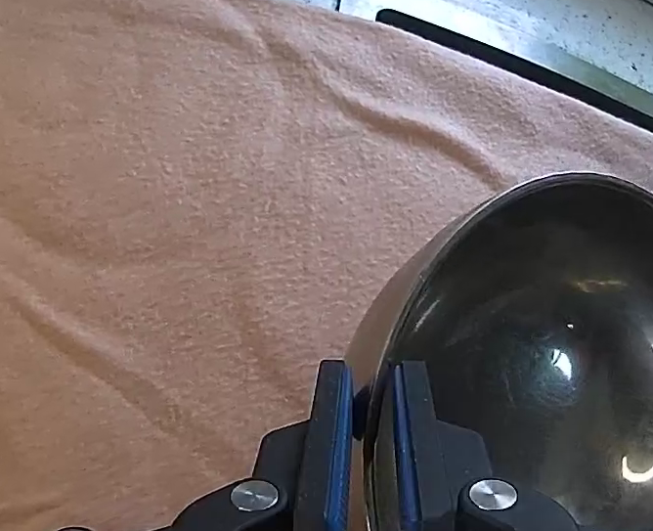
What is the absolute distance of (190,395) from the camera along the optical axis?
0.19 metres

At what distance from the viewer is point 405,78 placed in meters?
0.24

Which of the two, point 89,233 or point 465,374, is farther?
point 89,233

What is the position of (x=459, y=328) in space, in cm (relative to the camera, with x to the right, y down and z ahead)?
(3.8, 1.8, 16.8)

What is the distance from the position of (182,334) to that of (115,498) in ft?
0.19

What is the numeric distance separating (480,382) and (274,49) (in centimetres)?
15.0

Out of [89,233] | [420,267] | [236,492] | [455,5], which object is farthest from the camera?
[455,5]

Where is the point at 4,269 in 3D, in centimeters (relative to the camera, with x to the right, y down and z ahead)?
(-10.5, 0.3, 17.6)

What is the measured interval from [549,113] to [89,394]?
232 mm

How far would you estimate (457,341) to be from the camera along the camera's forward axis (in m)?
0.17

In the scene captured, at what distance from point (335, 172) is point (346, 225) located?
0.02 meters

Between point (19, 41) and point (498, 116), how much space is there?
0.669 ft

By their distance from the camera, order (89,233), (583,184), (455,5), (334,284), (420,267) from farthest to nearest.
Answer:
(455,5), (334,284), (89,233), (583,184), (420,267)

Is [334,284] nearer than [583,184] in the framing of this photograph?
No

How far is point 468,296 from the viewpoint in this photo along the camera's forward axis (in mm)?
167

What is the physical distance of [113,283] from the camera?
0.19 metres

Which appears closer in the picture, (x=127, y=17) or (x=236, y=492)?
(x=236, y=492)

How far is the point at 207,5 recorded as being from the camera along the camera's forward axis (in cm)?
22.4

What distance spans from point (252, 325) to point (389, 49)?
132mm

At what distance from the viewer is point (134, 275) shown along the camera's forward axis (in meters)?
0.19

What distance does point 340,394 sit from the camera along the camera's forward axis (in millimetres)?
111

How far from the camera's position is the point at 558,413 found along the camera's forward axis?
0.18 m

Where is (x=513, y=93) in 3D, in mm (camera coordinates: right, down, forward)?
(86, -79, 259)
